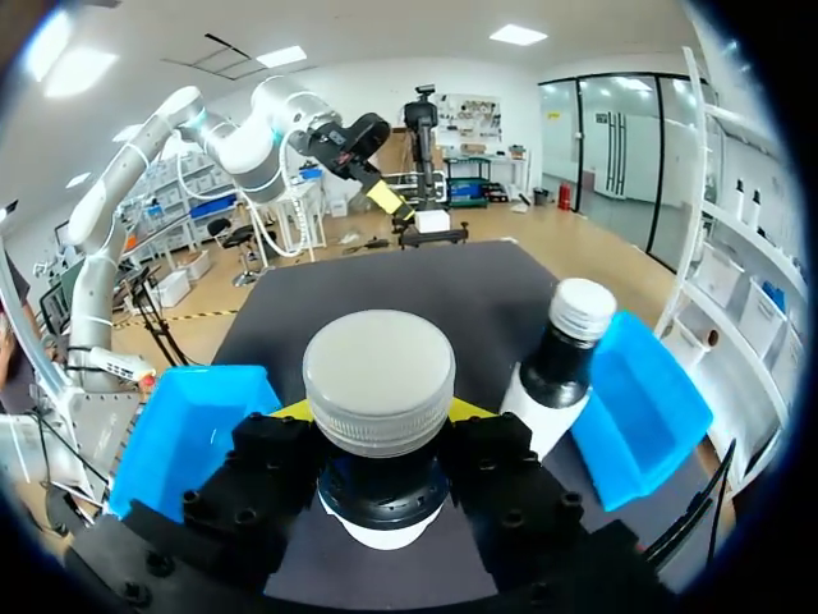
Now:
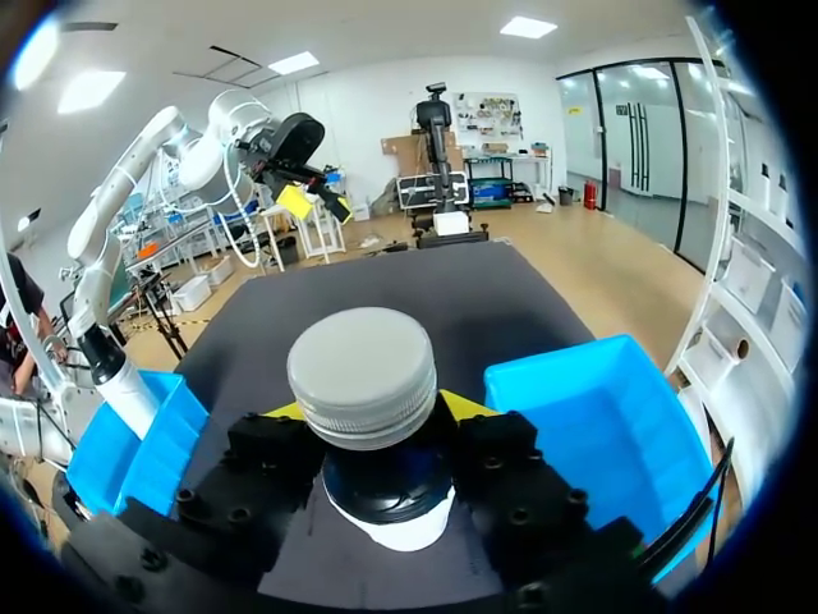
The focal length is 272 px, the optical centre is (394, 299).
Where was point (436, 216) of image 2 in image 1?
[418, 214]
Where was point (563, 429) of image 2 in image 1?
[592, 380]
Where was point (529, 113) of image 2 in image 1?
[509, 116]
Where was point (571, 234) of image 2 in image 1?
[547, 234]
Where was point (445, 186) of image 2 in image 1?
[428, 184]
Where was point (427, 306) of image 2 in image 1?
[464, 295]
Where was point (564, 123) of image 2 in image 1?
[542, 127]
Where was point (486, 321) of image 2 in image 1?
[516, 307]
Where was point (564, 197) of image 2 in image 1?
[539, 198]
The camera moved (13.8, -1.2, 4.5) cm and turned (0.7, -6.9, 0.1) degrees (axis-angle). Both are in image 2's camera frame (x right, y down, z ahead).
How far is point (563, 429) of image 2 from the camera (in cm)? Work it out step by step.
Same point in image 1: (592, 380)
Lens distortion: too large to triangulate
Depth by eye ≈ 20.1 cm
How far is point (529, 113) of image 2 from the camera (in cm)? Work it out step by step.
Same point in image 1: (509, 116)
Lens distortion: too large to triangulate
Depth by eye ≈ 328.8 cm
